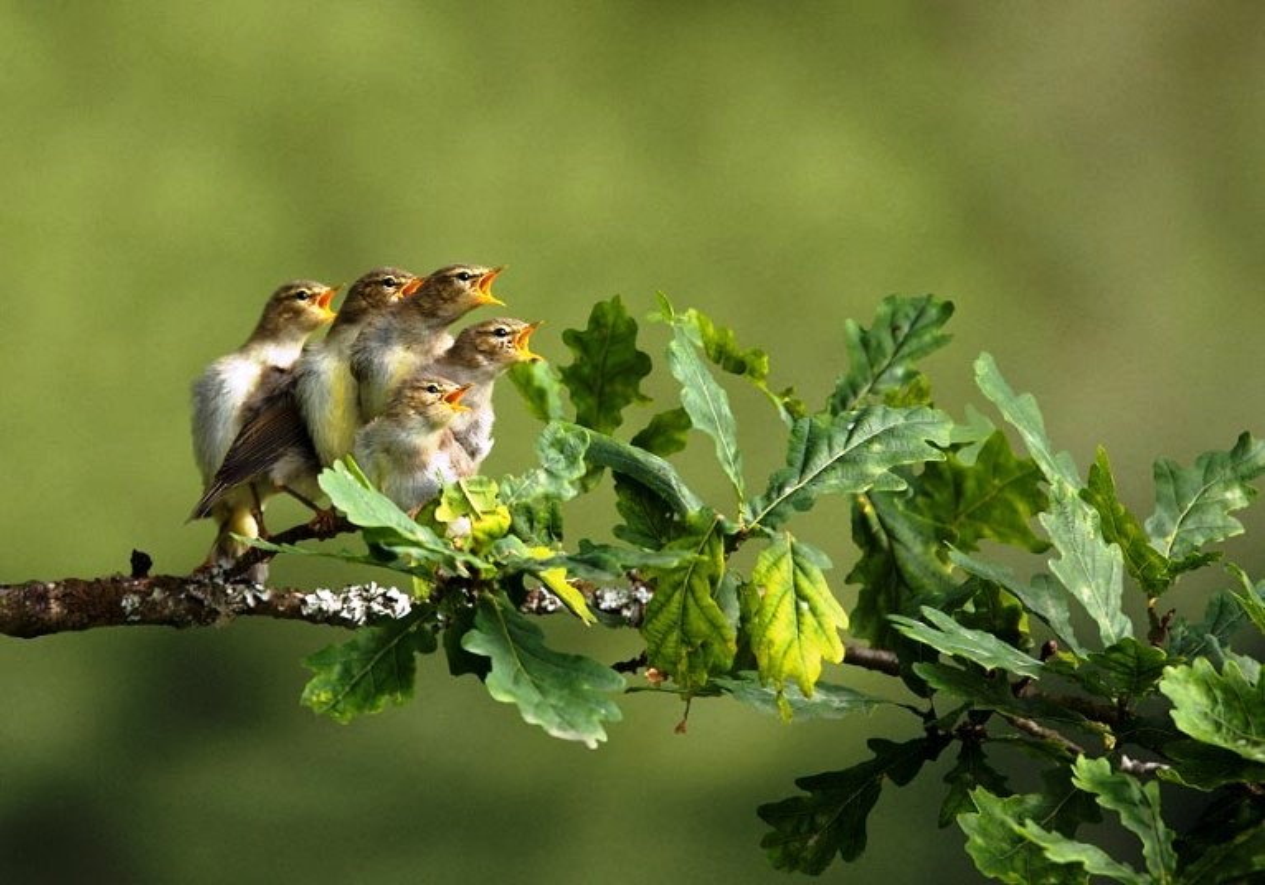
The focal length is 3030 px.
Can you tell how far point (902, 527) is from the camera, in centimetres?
110.0 cm
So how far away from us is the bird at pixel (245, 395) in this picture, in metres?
0.995 m
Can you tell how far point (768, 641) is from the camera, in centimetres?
90.9 cm
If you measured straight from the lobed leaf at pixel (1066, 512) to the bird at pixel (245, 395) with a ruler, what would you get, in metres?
0.270 m
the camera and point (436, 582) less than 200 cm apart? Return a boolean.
true
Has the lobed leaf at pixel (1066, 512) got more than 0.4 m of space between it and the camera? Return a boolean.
true
